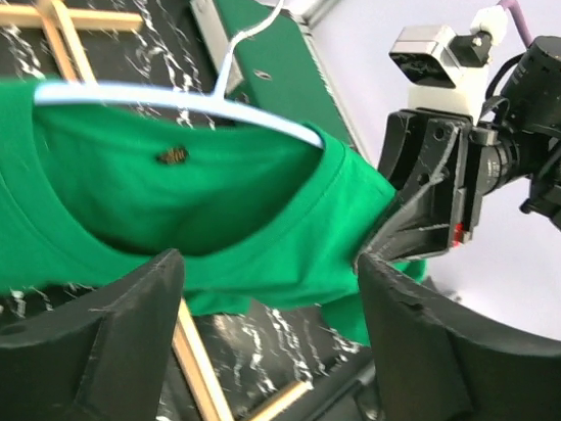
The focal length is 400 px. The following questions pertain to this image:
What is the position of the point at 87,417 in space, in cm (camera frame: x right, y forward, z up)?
(-3.3, 6.8, -3.6)

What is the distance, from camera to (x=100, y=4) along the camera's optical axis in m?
0.600

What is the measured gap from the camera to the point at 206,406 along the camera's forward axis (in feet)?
1.501

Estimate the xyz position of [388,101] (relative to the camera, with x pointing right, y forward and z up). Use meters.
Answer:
(0.244, 0.898, 0.246)

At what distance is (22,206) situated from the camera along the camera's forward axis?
0.189 meters

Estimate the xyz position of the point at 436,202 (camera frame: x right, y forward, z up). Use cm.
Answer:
(11.6, 29.5, 0.6)

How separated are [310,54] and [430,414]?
0.883 metres

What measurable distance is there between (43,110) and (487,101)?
30.4 cm

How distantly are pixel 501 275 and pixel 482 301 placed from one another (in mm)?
79

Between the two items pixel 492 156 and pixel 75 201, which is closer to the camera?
pixel 75 201

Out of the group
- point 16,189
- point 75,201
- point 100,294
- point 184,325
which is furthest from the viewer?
point 184,325

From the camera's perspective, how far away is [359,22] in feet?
2.952

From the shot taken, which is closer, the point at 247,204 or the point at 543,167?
the point at 247,204

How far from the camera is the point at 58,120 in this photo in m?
0.197

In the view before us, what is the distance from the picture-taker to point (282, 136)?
0.238 meters

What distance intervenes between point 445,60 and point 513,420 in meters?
0.252

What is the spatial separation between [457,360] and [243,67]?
0.630 meters

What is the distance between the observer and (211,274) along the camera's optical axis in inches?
9.60

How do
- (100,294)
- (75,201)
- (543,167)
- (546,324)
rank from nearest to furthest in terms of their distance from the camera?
(100,294) < (75,201) < (543,167) < (546,324)

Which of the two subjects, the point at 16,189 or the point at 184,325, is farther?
the point at 184,325

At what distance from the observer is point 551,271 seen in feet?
2.476

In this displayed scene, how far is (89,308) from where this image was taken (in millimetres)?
90
